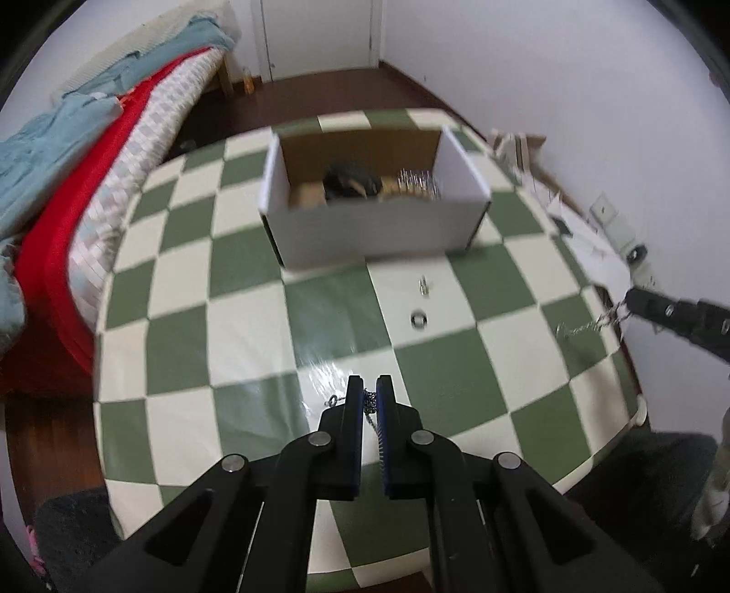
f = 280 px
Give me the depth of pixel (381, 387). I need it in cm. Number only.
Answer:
11.0
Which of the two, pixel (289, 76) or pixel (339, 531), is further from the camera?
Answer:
pixel (289, 76)
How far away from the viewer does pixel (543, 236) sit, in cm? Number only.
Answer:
27.9
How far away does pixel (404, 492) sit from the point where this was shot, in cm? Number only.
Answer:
6.6
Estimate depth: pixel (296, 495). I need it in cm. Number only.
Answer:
5.5
